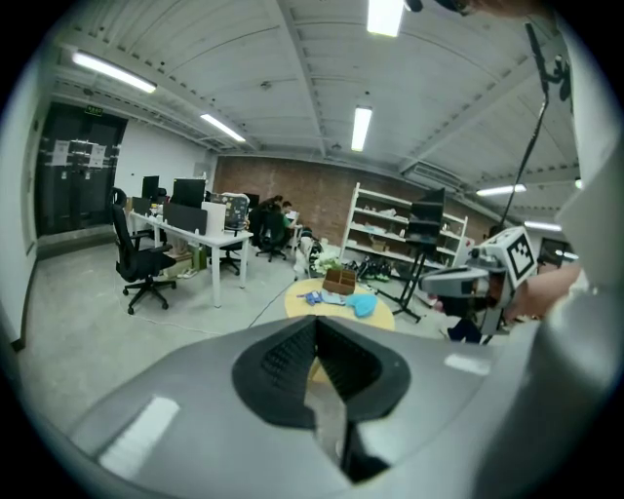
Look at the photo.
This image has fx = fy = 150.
distance from camera to pixel <289, 261>? [m] Format: JSON
=> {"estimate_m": 3.18}
Which would the camera see as farther away: pixel <273, 286> or pixel <227, 241>? Format: JSON
=> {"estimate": "pixel <273, 286>"}
Depth to pixel <225, 210>, please. [m] Format: JSON
=> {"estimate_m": 1.34}
the depth at pixel <358, 333>? [m] Format: JSON
=> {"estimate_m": 0.07}
is pixel <243, 122> behind pixel <414, 305> depth-wise
Format: JSON
=> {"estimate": true}
